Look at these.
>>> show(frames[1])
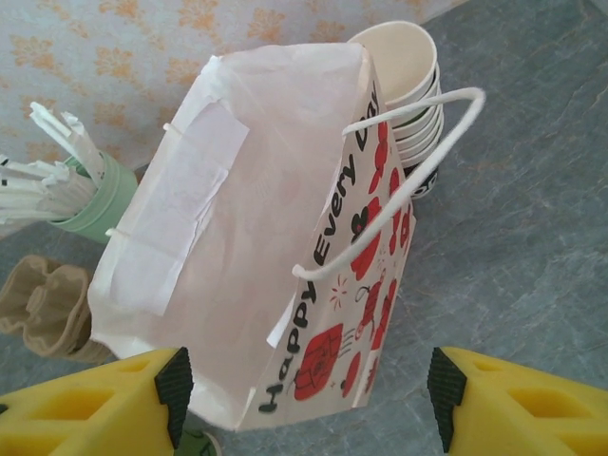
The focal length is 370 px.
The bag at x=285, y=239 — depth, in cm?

about 38.6 centimetres

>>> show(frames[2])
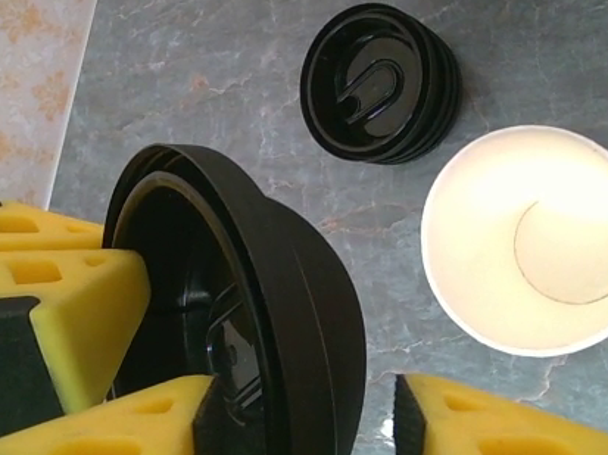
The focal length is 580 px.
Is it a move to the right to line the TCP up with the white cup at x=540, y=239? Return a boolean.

true

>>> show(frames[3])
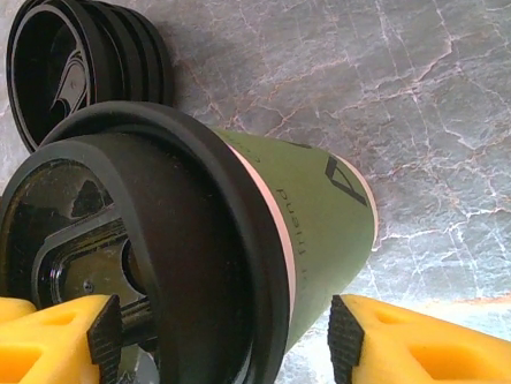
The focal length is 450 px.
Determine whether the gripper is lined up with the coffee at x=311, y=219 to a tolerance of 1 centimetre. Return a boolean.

false

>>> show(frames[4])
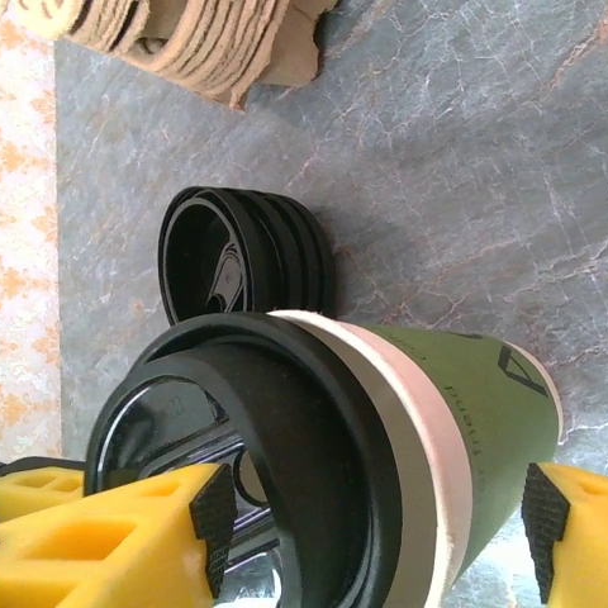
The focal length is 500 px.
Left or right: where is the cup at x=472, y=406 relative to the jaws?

right

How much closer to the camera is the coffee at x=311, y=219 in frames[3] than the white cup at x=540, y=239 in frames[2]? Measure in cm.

19.7 centimetres

